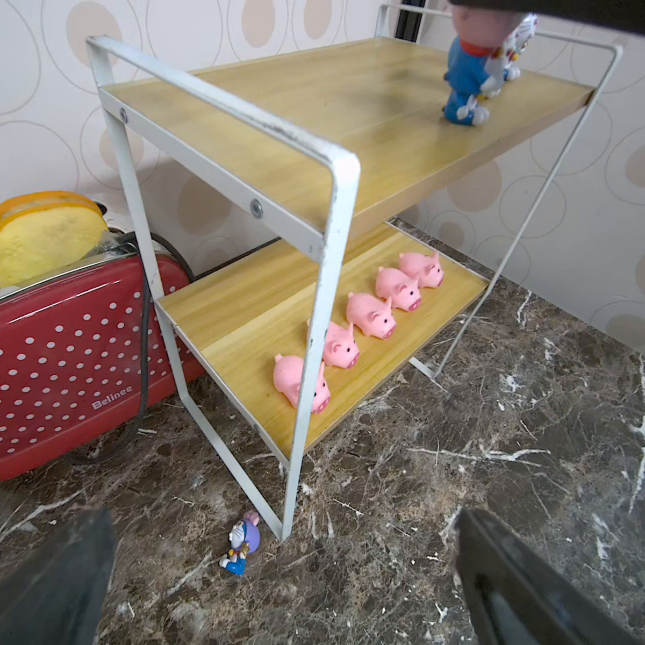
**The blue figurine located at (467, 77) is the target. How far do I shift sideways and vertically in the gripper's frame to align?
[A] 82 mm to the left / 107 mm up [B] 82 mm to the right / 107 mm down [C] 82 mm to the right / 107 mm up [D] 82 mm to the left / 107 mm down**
[C] 82 mm to the right / 107 mm up

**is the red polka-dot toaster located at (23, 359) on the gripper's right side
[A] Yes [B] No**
[B] No

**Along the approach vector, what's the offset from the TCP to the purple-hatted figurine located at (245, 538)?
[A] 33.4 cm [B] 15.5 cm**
[B] 15.5 cm

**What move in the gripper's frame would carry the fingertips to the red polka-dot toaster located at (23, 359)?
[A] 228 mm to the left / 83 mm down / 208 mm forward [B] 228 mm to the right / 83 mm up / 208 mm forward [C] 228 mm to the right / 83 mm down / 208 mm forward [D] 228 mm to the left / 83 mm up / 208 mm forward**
[A] 228 mm to the left / 83 mm down / 208 mm forward

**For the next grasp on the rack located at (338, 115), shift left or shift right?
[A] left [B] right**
[B] right

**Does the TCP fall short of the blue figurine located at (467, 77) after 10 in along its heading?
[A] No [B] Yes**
[A] No

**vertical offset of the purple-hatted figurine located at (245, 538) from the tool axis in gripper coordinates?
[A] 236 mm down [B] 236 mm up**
[A] 236 mm down

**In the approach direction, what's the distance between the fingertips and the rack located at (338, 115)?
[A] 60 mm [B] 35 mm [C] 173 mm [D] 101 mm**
[C] 173 mm

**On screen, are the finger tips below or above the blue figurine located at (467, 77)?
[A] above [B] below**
[B] below

